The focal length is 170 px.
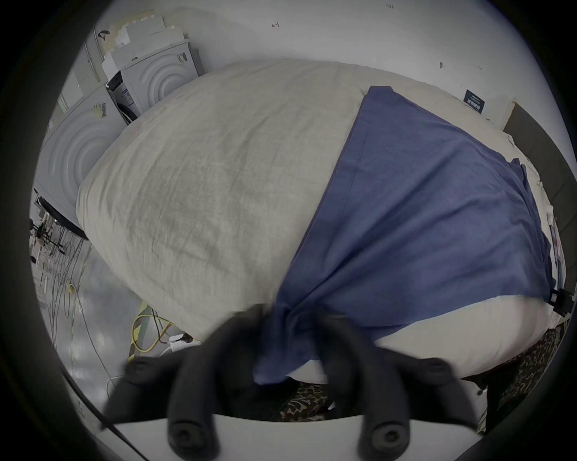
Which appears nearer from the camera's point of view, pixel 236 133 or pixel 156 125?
pixel 236 133

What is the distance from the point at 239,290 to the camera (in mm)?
125

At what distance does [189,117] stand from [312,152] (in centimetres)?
31.7

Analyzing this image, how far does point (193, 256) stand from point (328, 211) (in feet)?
0.447

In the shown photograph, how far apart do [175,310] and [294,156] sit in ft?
0.677

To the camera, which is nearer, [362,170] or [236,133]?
[362,170]

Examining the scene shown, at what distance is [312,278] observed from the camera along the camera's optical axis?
14.6 centimetres

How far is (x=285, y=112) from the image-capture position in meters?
0.240

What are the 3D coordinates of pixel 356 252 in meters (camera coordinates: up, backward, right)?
(-0.021, -0.156, 0.065)

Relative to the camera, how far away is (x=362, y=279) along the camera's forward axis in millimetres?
148

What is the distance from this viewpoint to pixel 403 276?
14.4cm

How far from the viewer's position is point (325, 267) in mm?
149

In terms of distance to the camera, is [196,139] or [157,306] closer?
[157,306]

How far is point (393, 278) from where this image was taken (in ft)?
0.474

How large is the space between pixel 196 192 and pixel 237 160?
6.3 centimetres

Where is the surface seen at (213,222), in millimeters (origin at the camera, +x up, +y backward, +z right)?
(8, -154, -73)

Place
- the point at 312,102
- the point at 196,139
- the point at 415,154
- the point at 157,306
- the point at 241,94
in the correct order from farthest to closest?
the point at 241,94 → the point at 312,102 → the point at 196,139 → the point at 415,154 → the point at 157,306

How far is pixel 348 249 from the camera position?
155mm

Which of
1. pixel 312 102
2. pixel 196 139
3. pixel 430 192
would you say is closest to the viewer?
pixel 430 192

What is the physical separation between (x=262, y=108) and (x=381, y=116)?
0.211 metres

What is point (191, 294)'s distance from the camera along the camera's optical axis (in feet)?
0.413

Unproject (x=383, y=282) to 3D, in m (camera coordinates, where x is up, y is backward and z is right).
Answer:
(-0.050, -0.145, 0.092)

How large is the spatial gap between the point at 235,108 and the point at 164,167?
7.06 inches
